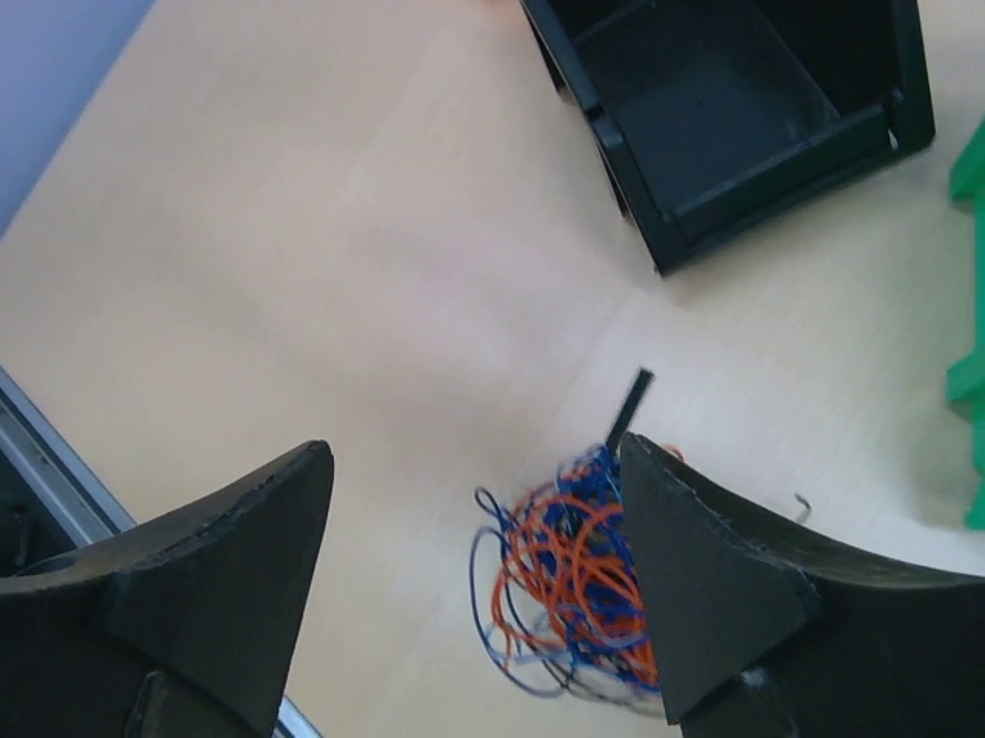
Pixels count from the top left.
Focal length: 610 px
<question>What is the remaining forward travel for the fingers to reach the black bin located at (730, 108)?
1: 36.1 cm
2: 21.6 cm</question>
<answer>2</answer>
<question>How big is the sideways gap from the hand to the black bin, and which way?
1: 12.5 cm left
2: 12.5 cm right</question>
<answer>2</answer>
